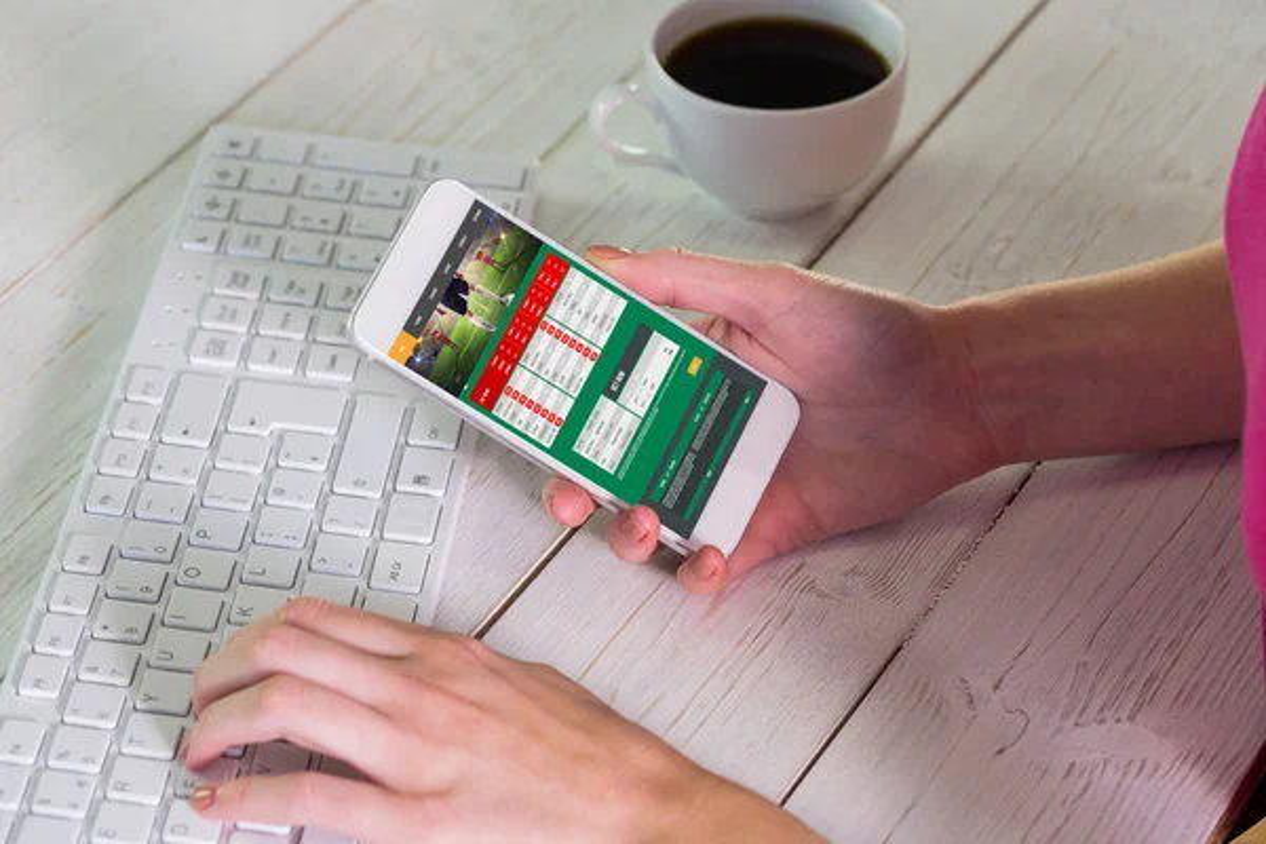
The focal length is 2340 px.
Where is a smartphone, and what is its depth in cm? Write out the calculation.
Pixel: (574, 368)
Edge pixels: (389, 254), (764, 486)
Size in pixels = √((764 - 389)² + (486 - 254)²) = 441 px
Physical size ≈ 13.3 cm
Distance from the camera = focal length × physical size / size in pixels = 2340 × 13.3 / 441 = 70.6 cm
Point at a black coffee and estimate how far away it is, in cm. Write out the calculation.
Pixel: (777, 64)
Edge pixels: (665, 62), (891, 70)
Size in pixels = √((891 - 665)² + (70 - 62)²) = 226 px
Physical size ≈ 7.6 cm
Distance from the camera = focal length × physical size / size in pixels = 2340 × 7.6 / 226 = 78.7 cm
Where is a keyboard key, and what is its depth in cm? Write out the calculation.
Pixel: (285, 410)
Edge pixels: (233, 408), (342, 410)
Size in pixels = √((342 - 233)² + (410 - 408)²) = 109 px
Physical size ≈ 3.4 cm
Distance from the camera = focal length × physical size / size in pixels = 2340 × 3.4 / 109 = 73.0 cm
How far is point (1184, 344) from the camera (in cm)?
72.0
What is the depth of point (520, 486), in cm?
72.5
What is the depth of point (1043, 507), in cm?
71.7
